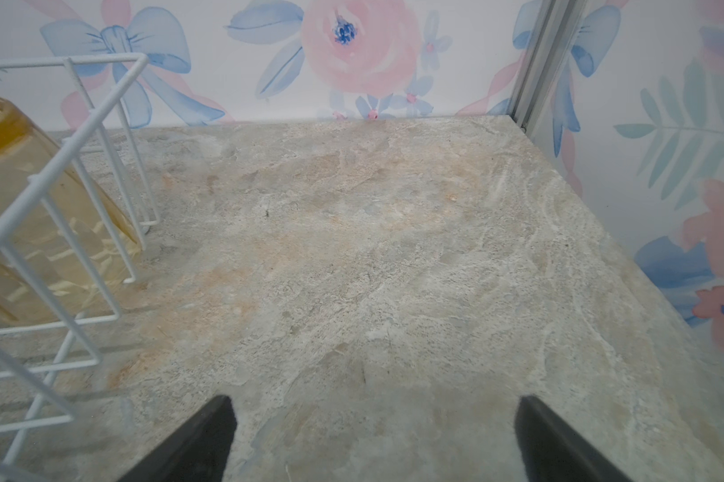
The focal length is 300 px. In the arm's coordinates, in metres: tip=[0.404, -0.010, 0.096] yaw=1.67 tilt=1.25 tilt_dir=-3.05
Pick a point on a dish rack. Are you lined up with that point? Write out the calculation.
Dish rack: at (69, 157)
Spot straight below the gripper: (367, 466)
Gap right in the picture ≈ -0.125 m
Gap up in the picture ≈ 0.080 m
Picture right, in the arm's axes = (cos(yaw), sin(yaw)) = (cos(1.67), sin(1.67)) = (-0.099, 0.995)
Picture up, in the arm's axes = (-sin(yaw), cos(yaw)) = (-0.995, -0.099)
Move = gap right * picture right + gap up * picture up = -0.125 * (-0.099, 0.995) + 0.080 * (-0.995, -0.099) = (-0.067, -0.132) m
Goal = tip + move = (0.404, -0.010) + (-0.067, -0.132) = (0.337, -0.142) m
Length of the move = sqrt((-0.067)^2 + (-0.132)^2) = 0.148 m
Lined up (within 0.02 m)? 0.148 >= 0.02, so no
